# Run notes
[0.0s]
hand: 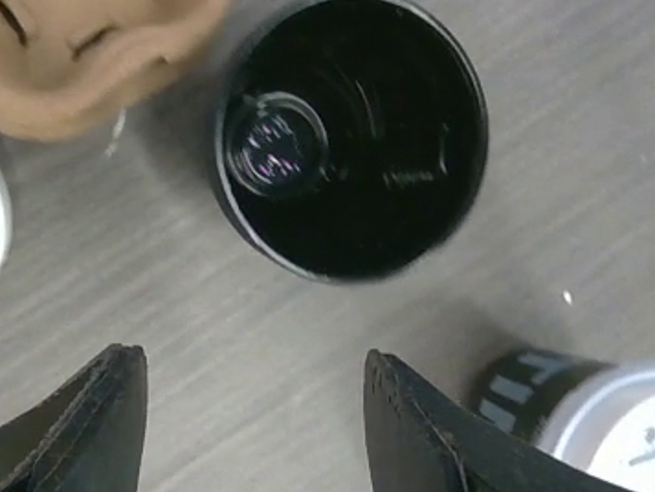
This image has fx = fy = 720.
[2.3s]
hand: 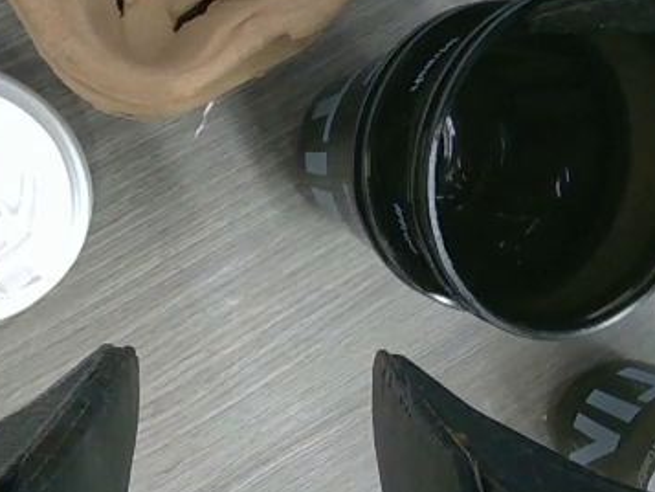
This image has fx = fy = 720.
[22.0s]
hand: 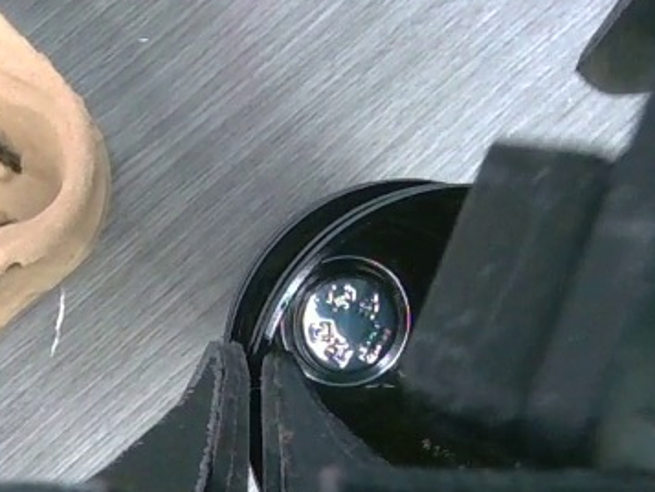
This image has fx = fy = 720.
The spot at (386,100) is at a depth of 28.5 cm.
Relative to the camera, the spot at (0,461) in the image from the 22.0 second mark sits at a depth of 26.0 cm.
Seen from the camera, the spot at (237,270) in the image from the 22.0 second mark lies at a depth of 27.5 cm.
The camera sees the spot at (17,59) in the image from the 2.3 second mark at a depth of 26.1 cm.
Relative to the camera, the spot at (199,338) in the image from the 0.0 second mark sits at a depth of 32.5 cm.
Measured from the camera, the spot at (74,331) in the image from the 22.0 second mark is 26.6 cm away.
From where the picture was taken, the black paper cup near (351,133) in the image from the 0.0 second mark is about 30.4 cm away.
